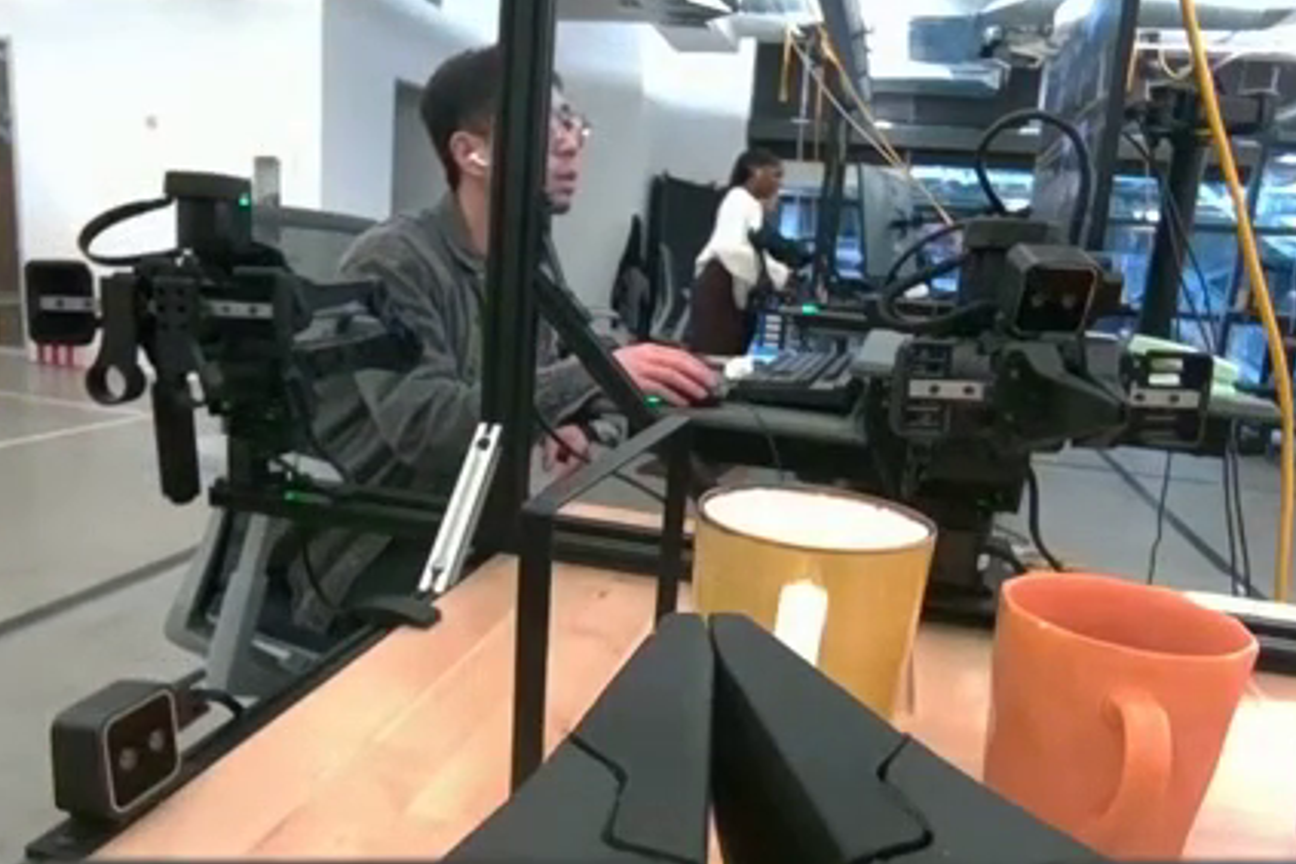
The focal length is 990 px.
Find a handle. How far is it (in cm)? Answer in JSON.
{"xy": [1144, 721], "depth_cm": 31.7}
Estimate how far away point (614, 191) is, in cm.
532.8
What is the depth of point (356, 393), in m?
0.961
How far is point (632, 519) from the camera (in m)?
0.928
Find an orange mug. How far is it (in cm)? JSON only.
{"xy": [1125, 663], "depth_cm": 33.2}
